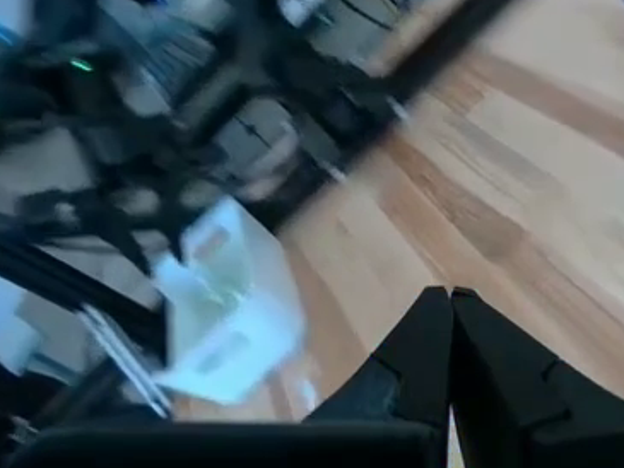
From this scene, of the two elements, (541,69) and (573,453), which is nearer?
(573,453)

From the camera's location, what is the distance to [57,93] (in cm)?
51.0

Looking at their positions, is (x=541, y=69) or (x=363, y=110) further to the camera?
(x=363, y=110)

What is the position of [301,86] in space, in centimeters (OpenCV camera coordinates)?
(-1.0, -16.6, 62.6)

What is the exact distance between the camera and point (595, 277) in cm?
36.2

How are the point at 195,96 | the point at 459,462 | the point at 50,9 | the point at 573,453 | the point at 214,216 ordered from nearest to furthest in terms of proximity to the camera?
the point at 573,453 < the point at 459,462 < the point at 50,9 < the point at 214,216 < the point at 195,96

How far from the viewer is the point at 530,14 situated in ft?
1.948

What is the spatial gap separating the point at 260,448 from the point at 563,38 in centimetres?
59.7

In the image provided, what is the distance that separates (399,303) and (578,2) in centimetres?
37.2

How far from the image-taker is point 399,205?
0.567 metres

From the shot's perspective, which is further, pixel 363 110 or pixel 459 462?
pixel 363 110

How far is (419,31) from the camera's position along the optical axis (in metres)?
0.745

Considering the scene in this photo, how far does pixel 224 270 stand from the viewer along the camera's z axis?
26.97 inches

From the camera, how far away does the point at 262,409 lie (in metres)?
0.540

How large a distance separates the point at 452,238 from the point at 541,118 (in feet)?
0.465

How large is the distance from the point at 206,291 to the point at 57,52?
299mm

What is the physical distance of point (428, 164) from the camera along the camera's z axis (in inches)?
22.48

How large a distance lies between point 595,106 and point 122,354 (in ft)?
1.878

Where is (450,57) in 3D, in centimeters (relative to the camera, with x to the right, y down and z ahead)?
(17.0, -21.8, 65.8)

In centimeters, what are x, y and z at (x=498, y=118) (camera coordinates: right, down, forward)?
(18.7, -11.6, 53.4)

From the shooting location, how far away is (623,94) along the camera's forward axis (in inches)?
17.04

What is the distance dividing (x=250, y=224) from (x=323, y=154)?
0.132m

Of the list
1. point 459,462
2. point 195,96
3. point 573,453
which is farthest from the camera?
point 195,96
